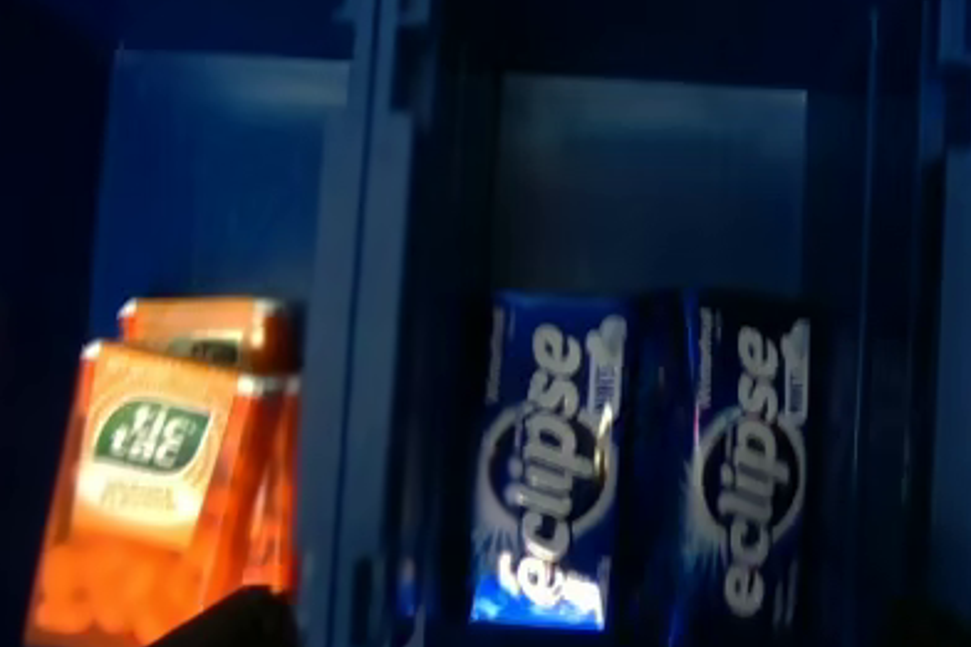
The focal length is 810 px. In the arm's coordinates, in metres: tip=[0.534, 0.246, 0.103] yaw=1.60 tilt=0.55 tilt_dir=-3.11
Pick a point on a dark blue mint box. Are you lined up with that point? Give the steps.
Dark blue mint box: at (546, 472)
Where the gripper would land: (598, 501)
Offset right in the image ≈ -0.012 m
Offset up in the image ≈ 0.006 m
Image right, in the arm's axes = (cos(yaw), sin(yaw)) = (cos(1.60), sin(1.60)) = (-0.029, 1.000)
Image up, in the arm's axes = (-sin(yaw), cos(yaw)) = (-1.000, -0.029)
Move = offset right × image right + offset up × image up = -0.012 × (-0.029, 1.000) + 0.006 × (-1.000, -0.029) = (-0.006, -0.012) m
Goal = tip + move = (0.534, 0.246) + (-0.006, -0.012) = (0.528, 0.234) m
Length of the move = √((-0.006)² + (-0.012)²) = 0.013 m
Lined up (within 0.02 m)? 0.013 < 0.02, so yes
